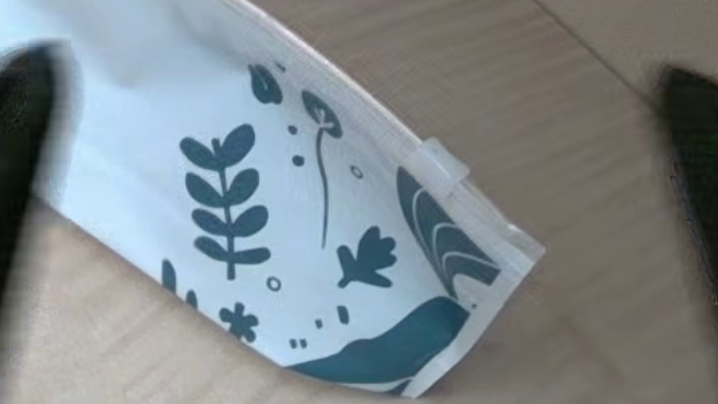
The range from the camera to the point at x=110, y=208 is 26.1 centimeters.
The range from the camera to the point at x=648, y=34 is 31.5 centimeters.
The range from the camera to the point at x=554, y=381 is 26.2 centimeters.
The range from the camera to the point at x=46, y=380 is 23.6 centimeters.
The range from the camera to the point at x=591, y=2 is 33.1 centimeters.
The range from the camera to the point at x=39, y=352 is 24.0 centimeters.
The z-distance from the camera to the point at x=279, y=352 is 25.0 centimeters.
Measured in 3D, the distance from the point at x=648, y=34 to the point at x=110, y=208 is 19.9 centimeters.
